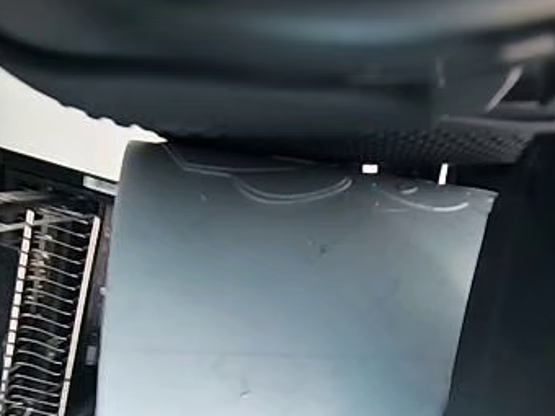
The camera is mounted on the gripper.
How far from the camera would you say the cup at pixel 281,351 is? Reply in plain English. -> 0.071 m.
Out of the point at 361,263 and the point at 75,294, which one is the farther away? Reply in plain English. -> Farther: the point at 75,294
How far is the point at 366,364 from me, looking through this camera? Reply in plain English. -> Roughly 0.070 m from the viewpoint.
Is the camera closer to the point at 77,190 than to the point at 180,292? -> Nope
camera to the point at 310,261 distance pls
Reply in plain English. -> Maybe 0.075 m.
